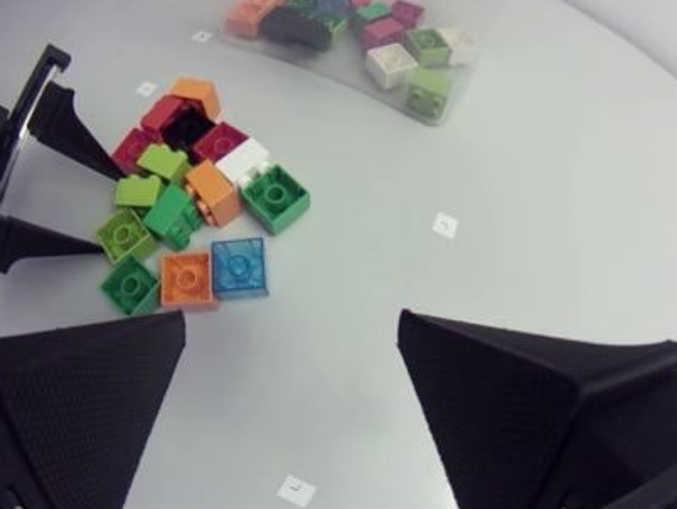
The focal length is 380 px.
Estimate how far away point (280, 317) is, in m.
0.228
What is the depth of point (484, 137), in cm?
28.1
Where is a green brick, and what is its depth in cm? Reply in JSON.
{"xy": [130, 285], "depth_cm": 22.8}
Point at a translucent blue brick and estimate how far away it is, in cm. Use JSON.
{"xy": [238, 258], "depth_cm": 22.6}
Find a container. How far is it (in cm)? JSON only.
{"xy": [403, 53], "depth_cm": 23.8}
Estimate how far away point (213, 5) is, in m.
0.304
